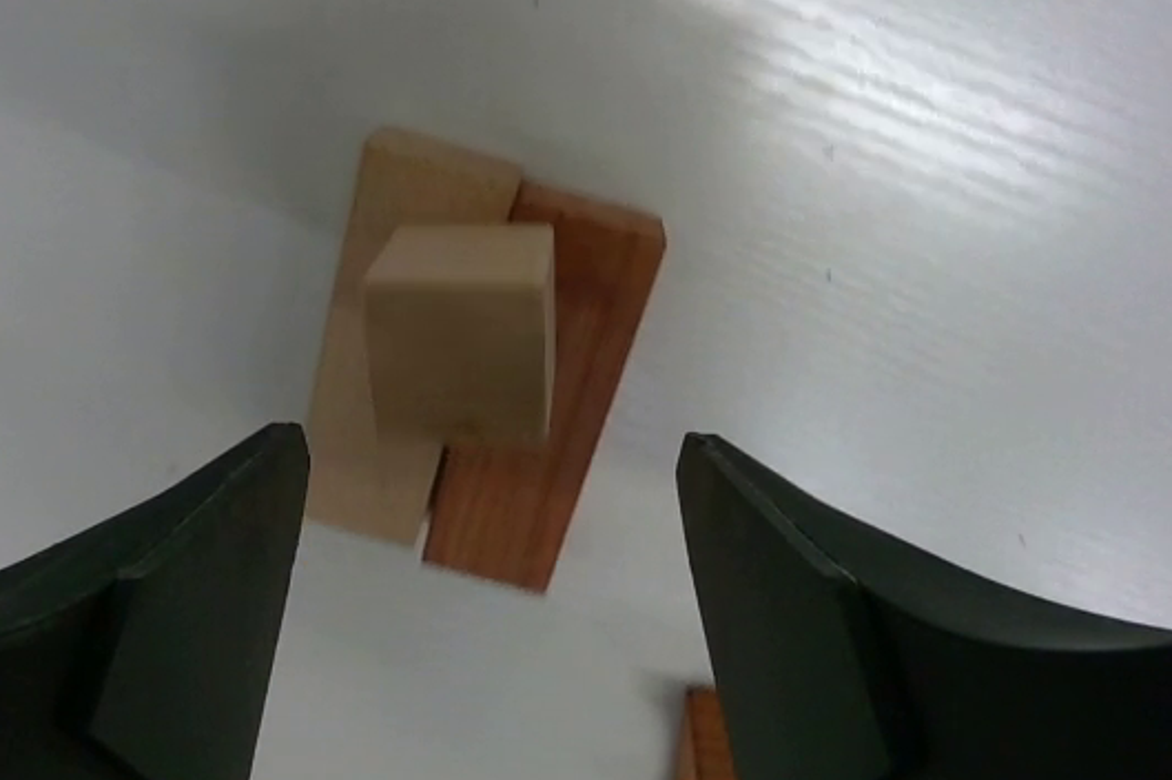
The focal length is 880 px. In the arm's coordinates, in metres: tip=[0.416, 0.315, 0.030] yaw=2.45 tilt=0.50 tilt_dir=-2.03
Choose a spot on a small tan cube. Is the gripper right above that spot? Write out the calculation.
Small tan cube: pixel (457, 295)
Spot straight below the gripper: (485, 449)
Error right in the picture ~ -0.004 m
Error up in the picture ~ 0.028 m
Picture right, in the arm's axes = (cos(yaw), sin(yaw)) = (cos(2.45), sin(2.45)) = (-0.770, 0.638)
Picture up, in the arm's axes = (-sin(yaw), cos(yaw)) = (-0.638, -0.770)
Move = error right * picture right + error up * picture up = -0.004 * (-0.770, 0.638) + 0.028 * (-0.638, -0.770) = (-0.015, -0.024) m
Target = tip + move = (0.416, 0.315) + (-0.015, -0.024) = (0.401, 0.291) m
Distance to move = sqrt((-0.015)**2 + (-0.024)**2) = 0.028 m
Lined up (within 0.02 m)? 0.028 >= 0.02, so no
